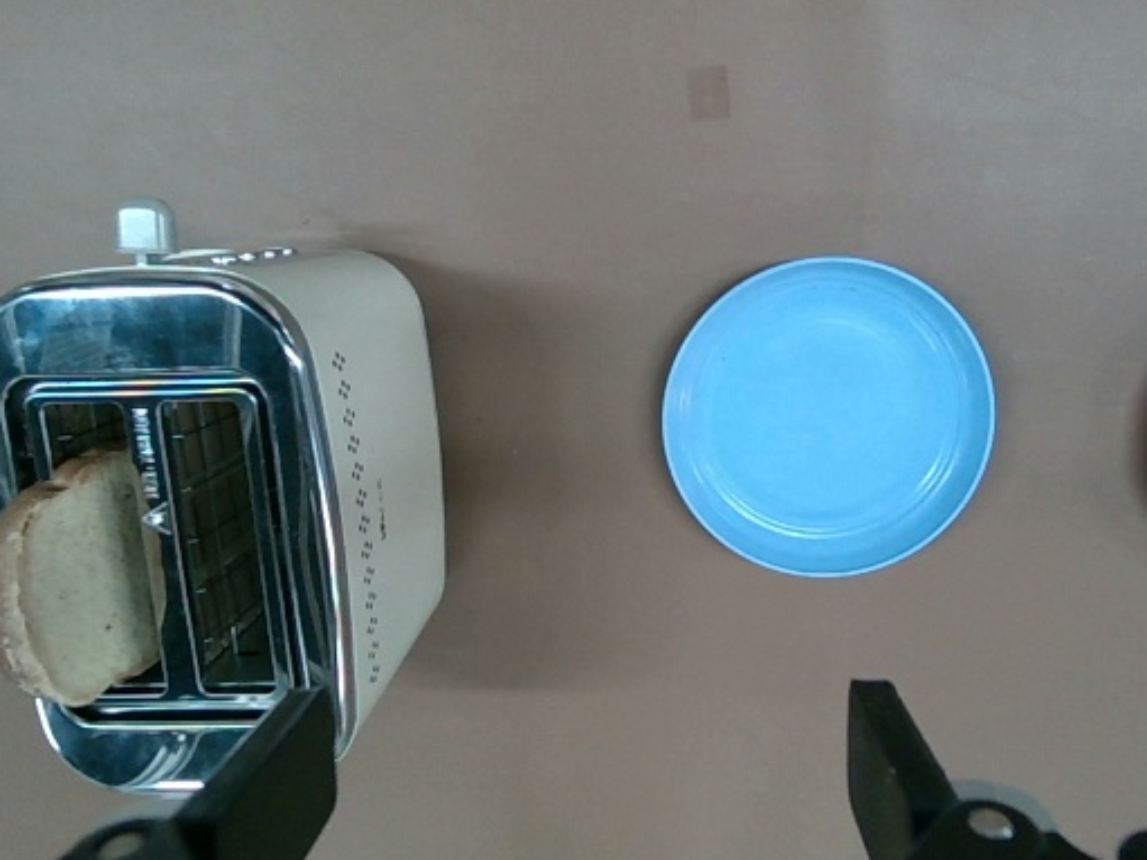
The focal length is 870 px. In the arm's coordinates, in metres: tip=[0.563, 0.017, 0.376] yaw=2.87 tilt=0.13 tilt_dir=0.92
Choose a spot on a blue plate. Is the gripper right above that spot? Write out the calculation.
Blue plate: at (831, 389)
Where the gripper would land: (665, 344)
Gap right in the picture ≈ 0.101 m
Gap up in the picture ≈ -0.028 m
Picture right, in the arm's axes = (cos(yaw), sin(yaw)) = (cos(2.87), sin(2.87)) = (-0.963, 0.268)
Picture up, in the arm's axes = (-sin(yaw), cos(yaw)) = (-0.268, -0.963)
Move = gap right · picture right + gap up · picture up = 0.101 · (-0.963, 0.268) + (-0.028) · (-0.268, -0.963) = (-0.090, 0.054) m
Goal = tip + move = (0.563, 0.017) + (-0.090, 0.054) = (0.473, 0.071) m
Distance to move = √((-0.090)² + 0.054²) = 0.105 m
Lined up (within 0.02 m)? 0.105 ≥ 0.02, so no
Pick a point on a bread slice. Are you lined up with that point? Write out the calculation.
Bread slice: at (72, 578)
Where the gripper would land: (665, 344)
Gap right in the picture ≈ -0.247 m
Gap up in the picture ≈ -0.063 m
Picture right, in the arm's axes = (cos(yaw), sin(yaw)) = (cos(2.87), sin(2.87)) = (-0.963, 0.268)
Picture up, in the arm's axes = (-sin(yaw), cos(yaw)) = (-0.268, -0.963)
Move = gap right · picture right + gap up · picture up = -0.247 · (-0.963, 0.268) + (-0.063) · (-0.268, -0.963) = (0.255, -0.006) m
Goal = tip + move = (0.563, 0.017) + (0.255, -0.006) = (0.818, 0.011) m
Distance to move = √(0.255² + (-0.006)²) = 0.255 m
Lined up (within 0.02 m)? 0.255 ≥ 0.02, so no
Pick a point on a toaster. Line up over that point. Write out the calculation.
Toaster: at (263, 387)
Where the gripper would land: (665, 344)
Gap right in the picture ≈ -0.163 m
Gap up in the picture ≈ 0.016 m (measured in the arm's xy plane; from this camera angle, the point appears below the landing spot)
Picture right, in the arm's axes = (cos(yaw), sin(yaw)) = (cos(2.87), sin(2.87)) = (-0.963, 0.268)
Picture up, in the arm's axes = (-sin(yaw), cos(yaw)) = (-0.268, -0.963)
Move = gap right · picture right + gap up · picture up = -0.163 · (-0.963, 0.268) + 0.016 · (-0.268, -0.963) = (0.153, -0.059) m
Goal = tip + move = (0.563, 0.017) + (0.153, -0.059) = (0.716, -0.042) m
Distance to move = √(0.153² + (-0.059)²) = 0.164 m
Lined up before moving (within 0.02 m)? 0.164 ≥ 0.02, so no
